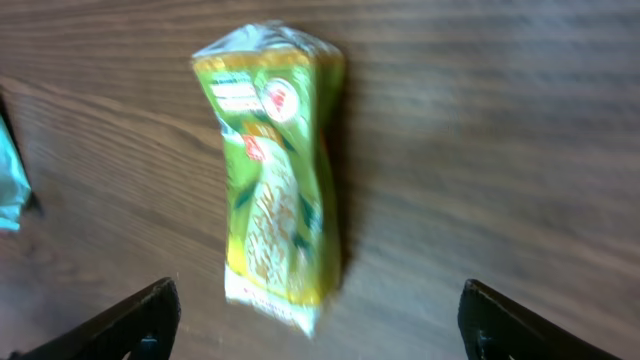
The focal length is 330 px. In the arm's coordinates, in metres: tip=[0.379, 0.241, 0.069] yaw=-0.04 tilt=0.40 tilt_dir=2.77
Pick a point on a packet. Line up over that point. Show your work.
Packet: at (270, 71)
Where the gripper would land: (374, 207)
Error right in the picture ≈ -0.028 m
Error up in the picture ≈ 0.063 m
Picture right, in the arm's axes = (cos(yaw), sin(yaw)) = (cos(-0.04), sin(-0.04)) = (0.999, -0.040)
Picture up, in the arm's axes = (-sin(yaw), cos(yaw)) = (0.040, 0.999)
Move = error right * picture right + error up * picture up = -0.028 * (0.999, -0.040) + 0.063 * (0.040, 0.999) = (-0.025, 0.064) m
Goal = tip + move = (0.379, 0.241) + (-0.025, 0.064) = (0.354, 0.305) m
Distance to move = sqrt((-0.025)^2 + 0.064^2) = 0.069 m
Lined up before moving (within 0.02 m)? 0.069 >= 0.02, so no
